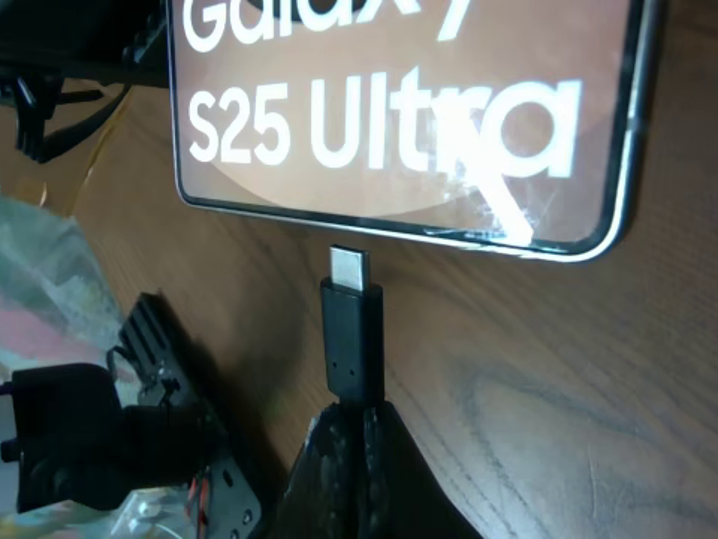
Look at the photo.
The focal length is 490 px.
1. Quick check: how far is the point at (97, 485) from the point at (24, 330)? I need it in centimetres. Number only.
75.6
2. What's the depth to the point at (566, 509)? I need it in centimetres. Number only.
25.5
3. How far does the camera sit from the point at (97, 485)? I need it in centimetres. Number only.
31.6
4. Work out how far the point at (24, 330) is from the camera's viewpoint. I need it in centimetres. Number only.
90.8
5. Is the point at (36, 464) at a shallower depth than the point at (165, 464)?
yes
